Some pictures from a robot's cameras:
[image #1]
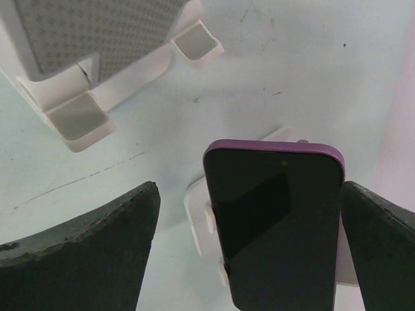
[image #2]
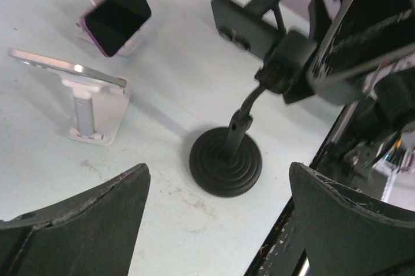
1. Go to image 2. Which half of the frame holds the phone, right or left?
Left
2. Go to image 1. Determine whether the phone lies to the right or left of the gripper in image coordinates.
Right
